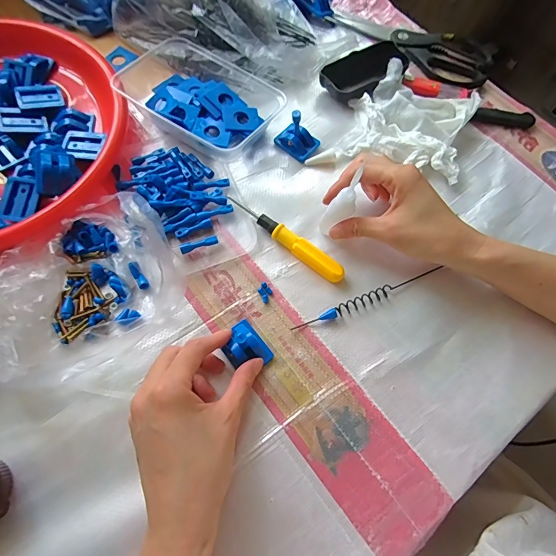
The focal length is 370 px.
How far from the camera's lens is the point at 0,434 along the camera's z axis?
0.299m

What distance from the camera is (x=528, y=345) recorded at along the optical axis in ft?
1.149

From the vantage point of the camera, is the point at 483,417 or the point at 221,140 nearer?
the point at 483,417

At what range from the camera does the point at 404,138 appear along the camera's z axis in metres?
0.419

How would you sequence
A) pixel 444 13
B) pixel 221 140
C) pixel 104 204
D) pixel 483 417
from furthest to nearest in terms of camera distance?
1. pixel 444 13
2. pixel 221 140
3. pixel 104 204
4. pixel 483 417

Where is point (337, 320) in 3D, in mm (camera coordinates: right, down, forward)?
(56, 41, 350)

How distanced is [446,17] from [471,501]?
1475mm

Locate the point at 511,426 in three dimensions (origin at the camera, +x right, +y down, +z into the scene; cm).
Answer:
(20.2, 12.8, 32.0)

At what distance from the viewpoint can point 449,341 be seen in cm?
34.6

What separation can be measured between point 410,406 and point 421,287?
114 millimetres

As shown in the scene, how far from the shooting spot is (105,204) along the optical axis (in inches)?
14.00

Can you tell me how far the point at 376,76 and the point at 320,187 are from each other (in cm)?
20.2

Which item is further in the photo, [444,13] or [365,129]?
[444,13]

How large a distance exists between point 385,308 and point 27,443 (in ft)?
1.083

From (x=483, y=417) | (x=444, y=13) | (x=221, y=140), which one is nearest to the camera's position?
(x=483, y=417)

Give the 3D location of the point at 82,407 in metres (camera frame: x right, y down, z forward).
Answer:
(-0.164, 0.109, 0.311)

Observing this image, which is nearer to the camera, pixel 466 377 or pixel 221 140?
pixel 466 377

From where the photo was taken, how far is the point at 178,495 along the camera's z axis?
0.770 ft

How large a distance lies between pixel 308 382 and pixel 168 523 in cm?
14.7

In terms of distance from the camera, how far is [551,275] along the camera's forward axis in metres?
0.320

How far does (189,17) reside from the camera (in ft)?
1.405

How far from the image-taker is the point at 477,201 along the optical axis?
0.410 m

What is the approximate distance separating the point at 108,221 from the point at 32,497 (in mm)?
235
